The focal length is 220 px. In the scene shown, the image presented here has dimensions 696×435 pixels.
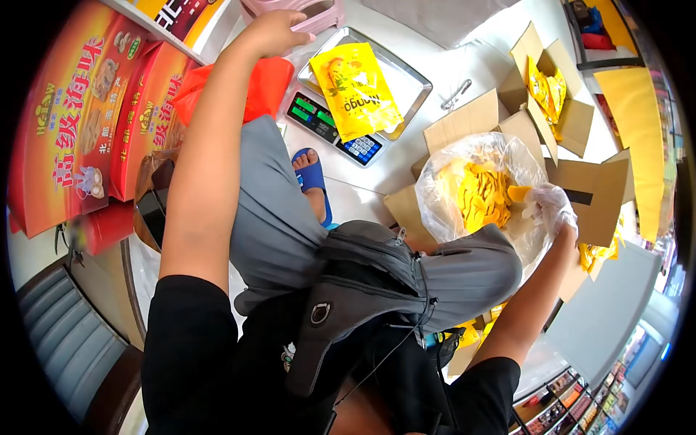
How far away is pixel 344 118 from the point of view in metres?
0.522

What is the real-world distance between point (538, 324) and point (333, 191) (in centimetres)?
64.4

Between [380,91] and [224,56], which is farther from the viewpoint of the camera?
[380,91]

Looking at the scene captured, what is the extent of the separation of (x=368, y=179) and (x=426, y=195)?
21.4cm

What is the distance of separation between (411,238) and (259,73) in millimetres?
604

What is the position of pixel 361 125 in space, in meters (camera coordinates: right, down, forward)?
(0.029, -0.222, 0.532)

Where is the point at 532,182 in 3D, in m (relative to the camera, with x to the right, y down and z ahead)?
(0.519, -0.089, 0.475)

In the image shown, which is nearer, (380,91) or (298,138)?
(380,91)

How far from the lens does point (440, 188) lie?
0.564 m

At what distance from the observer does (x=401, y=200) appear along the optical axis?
0.604 meters

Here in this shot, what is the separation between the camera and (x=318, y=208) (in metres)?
0.601

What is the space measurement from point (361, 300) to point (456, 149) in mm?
419

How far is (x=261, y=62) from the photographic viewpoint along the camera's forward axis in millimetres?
424

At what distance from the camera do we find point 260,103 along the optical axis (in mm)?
394

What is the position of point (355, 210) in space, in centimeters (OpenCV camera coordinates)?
(1.6, -1.0, 71.7)

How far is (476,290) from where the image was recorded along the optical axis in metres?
0.355

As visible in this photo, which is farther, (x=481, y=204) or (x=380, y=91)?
(x=481, y=204)

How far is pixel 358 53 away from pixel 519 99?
2.192ft

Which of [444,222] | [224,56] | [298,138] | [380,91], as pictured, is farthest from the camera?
[298,138]

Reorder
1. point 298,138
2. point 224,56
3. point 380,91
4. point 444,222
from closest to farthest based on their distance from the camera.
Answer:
point 224,56 < point 380,91 < point 444,222 < point 298,138

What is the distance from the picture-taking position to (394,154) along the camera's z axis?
699 millimetres

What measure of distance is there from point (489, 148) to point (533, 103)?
1.080 feet

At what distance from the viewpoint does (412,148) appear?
2.306 ft
